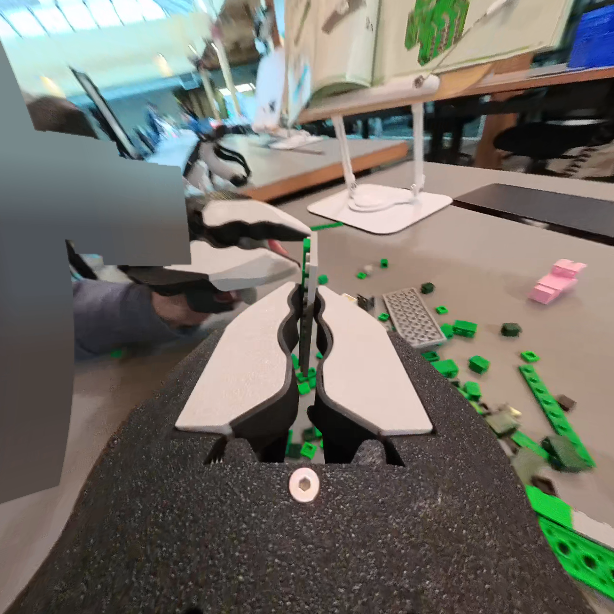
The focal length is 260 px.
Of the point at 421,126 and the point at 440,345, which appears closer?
the point at 440,345

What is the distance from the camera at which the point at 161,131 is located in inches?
156.49

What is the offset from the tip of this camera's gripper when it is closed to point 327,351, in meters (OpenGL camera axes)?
(0.007, -0.025, 0.057)

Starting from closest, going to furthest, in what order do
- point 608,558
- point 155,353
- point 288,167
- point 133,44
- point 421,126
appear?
point 608,558
point 155,353
point 421,126
point 288,167
point 133,44

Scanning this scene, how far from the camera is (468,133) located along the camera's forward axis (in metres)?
2.874

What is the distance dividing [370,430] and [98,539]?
56 millimetres

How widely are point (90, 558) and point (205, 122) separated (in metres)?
6.312

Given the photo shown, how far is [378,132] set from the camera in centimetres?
301.5

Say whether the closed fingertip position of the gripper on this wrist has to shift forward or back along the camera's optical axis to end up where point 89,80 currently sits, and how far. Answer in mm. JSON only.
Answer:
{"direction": "forward", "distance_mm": 893}

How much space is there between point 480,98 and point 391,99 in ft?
6.109

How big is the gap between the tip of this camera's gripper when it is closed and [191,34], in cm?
693.2

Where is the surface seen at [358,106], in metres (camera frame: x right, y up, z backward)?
(0.074, 0.288, -0.370)

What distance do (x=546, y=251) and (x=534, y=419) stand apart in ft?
0.708

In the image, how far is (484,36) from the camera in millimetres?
262

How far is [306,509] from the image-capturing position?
4.6cm

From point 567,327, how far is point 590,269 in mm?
96

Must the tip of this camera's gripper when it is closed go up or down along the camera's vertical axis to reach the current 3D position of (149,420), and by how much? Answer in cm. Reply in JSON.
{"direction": "down", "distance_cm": 3.8}

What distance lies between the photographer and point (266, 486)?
1.92 inches

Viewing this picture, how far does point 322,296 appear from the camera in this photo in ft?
0.373

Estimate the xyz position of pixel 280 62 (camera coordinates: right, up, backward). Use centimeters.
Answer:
(-8.6, 79.3, -83.7)

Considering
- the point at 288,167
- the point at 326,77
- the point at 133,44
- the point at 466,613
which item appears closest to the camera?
the point at 466,613

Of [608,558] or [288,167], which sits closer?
[608,558]

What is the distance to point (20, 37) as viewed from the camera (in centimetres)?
381.5

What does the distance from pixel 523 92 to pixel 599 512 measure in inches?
99.16

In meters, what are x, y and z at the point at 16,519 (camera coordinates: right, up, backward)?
(-0.193, -0.141, -0.171)

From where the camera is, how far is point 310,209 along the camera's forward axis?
52.1 centimetres

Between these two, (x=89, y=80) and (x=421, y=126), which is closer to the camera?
(x=421, y=126)
